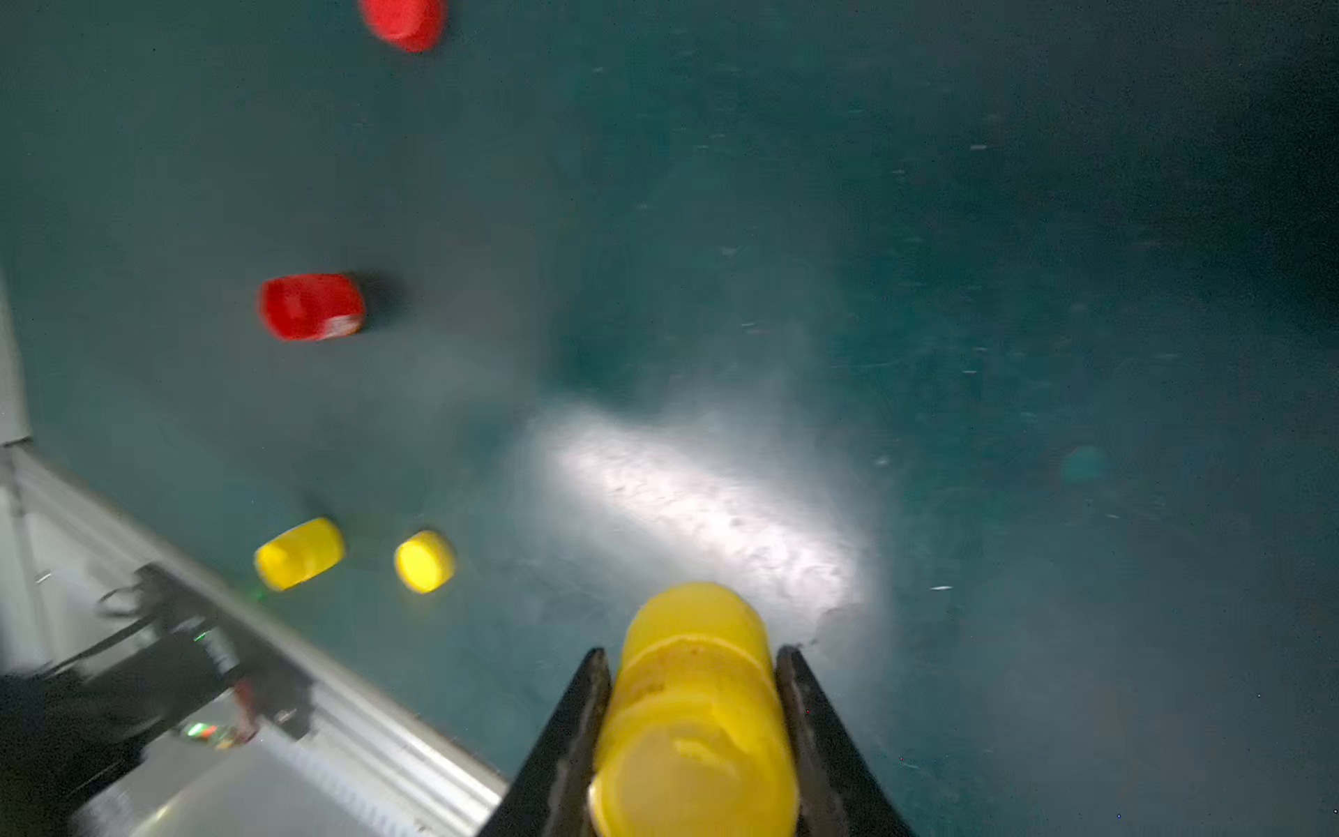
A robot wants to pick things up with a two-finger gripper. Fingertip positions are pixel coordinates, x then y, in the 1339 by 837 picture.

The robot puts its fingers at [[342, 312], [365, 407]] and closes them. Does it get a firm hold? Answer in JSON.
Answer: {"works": false, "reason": "finger_hits_object"}

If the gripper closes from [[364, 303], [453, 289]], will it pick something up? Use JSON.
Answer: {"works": false, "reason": "misses"}

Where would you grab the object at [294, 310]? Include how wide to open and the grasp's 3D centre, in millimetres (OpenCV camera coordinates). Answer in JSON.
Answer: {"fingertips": [[331, 255], [351, 355]], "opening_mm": 52, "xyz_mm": [-193, -54, 266]}

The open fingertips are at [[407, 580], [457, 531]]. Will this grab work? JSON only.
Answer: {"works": true}

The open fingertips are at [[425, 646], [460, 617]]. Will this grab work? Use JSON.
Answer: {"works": false, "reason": "misses"}

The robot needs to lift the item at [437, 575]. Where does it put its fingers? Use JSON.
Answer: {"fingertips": [[405, 508], [463, 603]]}

